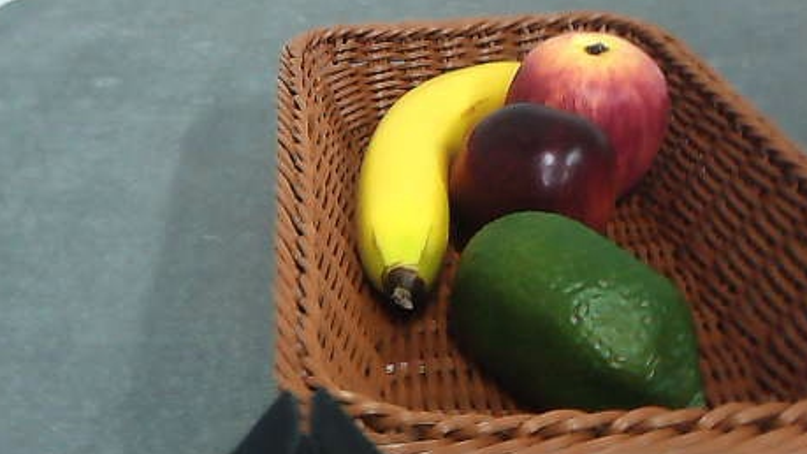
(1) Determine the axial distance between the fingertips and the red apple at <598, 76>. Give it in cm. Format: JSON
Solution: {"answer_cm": 22.7}
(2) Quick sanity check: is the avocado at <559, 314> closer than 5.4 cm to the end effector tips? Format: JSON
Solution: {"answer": false}
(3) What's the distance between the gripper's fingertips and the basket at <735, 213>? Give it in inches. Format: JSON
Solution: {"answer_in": 9.8}
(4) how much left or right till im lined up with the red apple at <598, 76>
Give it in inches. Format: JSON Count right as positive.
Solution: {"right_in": 4.7}
